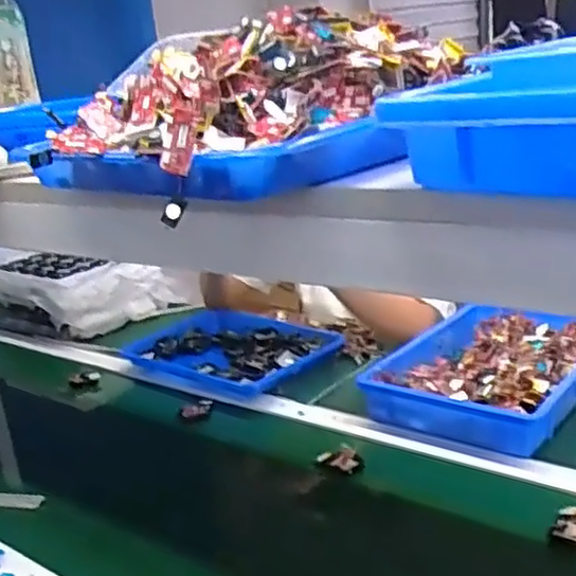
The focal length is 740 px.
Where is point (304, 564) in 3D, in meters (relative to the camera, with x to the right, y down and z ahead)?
(0.031, 0.517, 1.352)

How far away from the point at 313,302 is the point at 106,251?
890 millimetres

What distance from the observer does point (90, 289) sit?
52.58 inches

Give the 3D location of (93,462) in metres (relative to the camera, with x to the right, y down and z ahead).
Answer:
(-0.390, 0.350, 1.443)

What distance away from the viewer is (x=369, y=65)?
0.42 meters

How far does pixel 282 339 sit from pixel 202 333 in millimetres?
148

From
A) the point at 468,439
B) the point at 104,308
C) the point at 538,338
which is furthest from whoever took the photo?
the point at 104,308

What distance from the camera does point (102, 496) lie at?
1489mm

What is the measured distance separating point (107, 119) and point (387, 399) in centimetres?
60.1

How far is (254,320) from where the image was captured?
4.238ft

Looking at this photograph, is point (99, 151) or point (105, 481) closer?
point (99, 151)

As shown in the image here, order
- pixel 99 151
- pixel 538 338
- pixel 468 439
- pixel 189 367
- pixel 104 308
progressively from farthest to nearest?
pixel 104 308
pixel 189 367
pixel 538 338
pixel 468 439
pixel 99 151

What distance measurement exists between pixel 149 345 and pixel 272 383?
0.27 meters

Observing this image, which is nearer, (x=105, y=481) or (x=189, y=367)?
(x=189, y=367)

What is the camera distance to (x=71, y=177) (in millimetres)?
458

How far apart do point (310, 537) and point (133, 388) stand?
0.43 m

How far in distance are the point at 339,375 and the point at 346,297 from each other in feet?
0.48

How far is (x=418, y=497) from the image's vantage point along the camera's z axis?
1.27m

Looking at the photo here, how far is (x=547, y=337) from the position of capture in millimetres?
1045

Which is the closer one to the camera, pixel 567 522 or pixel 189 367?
pixel 567 522

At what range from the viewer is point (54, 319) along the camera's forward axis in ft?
4.33

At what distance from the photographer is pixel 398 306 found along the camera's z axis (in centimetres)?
121.8

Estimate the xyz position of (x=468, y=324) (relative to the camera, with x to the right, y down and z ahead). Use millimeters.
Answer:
(282, 58, 1170)
